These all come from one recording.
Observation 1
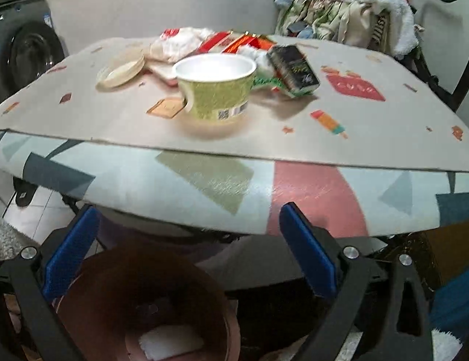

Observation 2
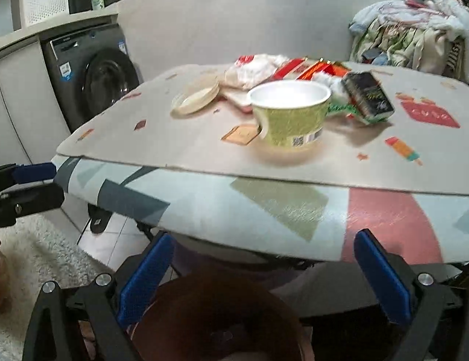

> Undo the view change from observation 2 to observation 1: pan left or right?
left
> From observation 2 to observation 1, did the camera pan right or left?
right
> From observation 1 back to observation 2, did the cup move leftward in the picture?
no
